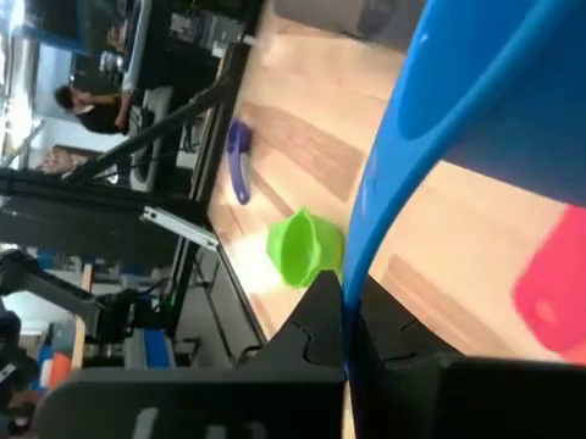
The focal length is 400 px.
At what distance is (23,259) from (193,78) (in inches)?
22.83

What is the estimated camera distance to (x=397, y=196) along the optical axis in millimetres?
69

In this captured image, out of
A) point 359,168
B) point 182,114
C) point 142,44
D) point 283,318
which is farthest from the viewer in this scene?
point 142,44

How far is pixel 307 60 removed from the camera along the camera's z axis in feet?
1.480

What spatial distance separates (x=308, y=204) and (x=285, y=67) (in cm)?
20.8

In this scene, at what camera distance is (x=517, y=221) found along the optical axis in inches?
7.93

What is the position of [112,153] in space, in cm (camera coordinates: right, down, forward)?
(-29.0, -10.7, 63.6)

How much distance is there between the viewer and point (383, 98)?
1.039 ft

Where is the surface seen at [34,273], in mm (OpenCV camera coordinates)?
(-524, 110, 797)

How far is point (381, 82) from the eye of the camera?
0.321 meters

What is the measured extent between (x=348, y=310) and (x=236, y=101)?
64.1cm

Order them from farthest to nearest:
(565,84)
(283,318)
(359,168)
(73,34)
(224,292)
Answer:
(73,34) > (224,292) > (283,318) > (359,168) > (565,84)

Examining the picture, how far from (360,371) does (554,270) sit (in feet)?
0.464

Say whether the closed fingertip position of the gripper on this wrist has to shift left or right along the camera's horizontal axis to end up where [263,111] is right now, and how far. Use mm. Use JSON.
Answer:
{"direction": "left", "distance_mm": 53}

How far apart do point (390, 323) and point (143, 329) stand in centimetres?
81.8

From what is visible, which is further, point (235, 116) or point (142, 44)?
point (142, 44)

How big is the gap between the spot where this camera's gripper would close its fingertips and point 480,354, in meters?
0.144

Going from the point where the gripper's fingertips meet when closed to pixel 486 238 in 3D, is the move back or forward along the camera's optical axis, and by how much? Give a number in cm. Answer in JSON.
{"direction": "forward", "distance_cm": 10.7}

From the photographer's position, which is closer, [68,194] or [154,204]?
[68,194]

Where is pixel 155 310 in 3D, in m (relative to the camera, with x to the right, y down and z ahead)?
(-0.279, 0.185, 0.801)

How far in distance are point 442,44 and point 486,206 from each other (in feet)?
0.509

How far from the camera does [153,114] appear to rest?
1115mm

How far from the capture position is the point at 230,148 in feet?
1.992

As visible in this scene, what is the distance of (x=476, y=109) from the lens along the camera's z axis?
2.36 inches

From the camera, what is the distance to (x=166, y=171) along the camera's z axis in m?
1.022

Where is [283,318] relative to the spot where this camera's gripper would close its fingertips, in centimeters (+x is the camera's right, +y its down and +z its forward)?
(-2.1, 8.6, 30.7)

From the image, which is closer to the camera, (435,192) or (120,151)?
(435,192)
